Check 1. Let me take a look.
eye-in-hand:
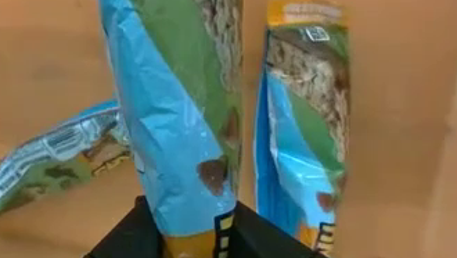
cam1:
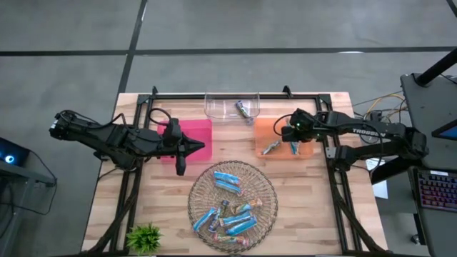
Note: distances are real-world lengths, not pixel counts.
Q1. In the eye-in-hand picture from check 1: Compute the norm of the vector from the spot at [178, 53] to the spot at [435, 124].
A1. 0.14 meters

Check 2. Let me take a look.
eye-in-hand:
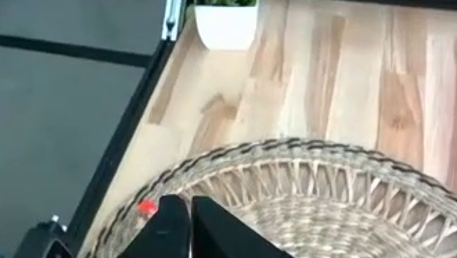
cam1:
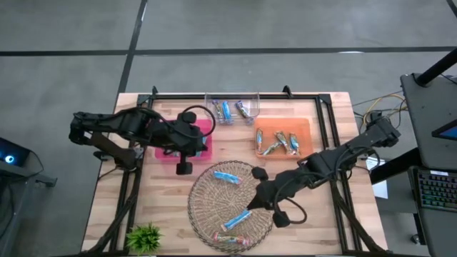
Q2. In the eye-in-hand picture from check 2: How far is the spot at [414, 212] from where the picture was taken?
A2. 0.40 meters

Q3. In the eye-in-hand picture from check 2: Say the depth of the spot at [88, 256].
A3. 0.37 meters

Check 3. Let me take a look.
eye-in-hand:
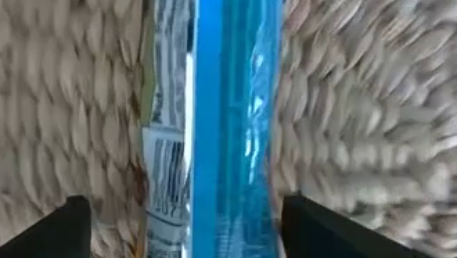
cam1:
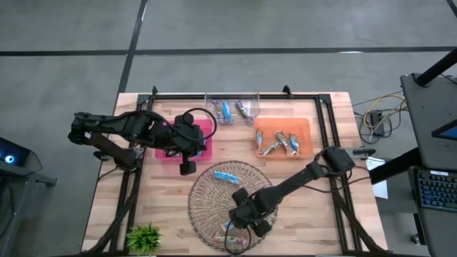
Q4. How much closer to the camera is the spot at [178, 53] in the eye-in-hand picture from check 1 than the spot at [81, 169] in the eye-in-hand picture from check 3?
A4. 0.03 meters

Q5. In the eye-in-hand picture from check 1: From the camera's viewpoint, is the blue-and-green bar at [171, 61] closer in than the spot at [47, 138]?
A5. yes

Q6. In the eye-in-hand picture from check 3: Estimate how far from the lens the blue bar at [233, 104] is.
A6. 0.09 meters

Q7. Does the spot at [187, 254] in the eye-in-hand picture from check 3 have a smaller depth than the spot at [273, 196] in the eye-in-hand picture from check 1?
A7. yes

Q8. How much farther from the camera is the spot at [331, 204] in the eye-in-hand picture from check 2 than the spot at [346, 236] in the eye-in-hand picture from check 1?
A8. 0.21 meters

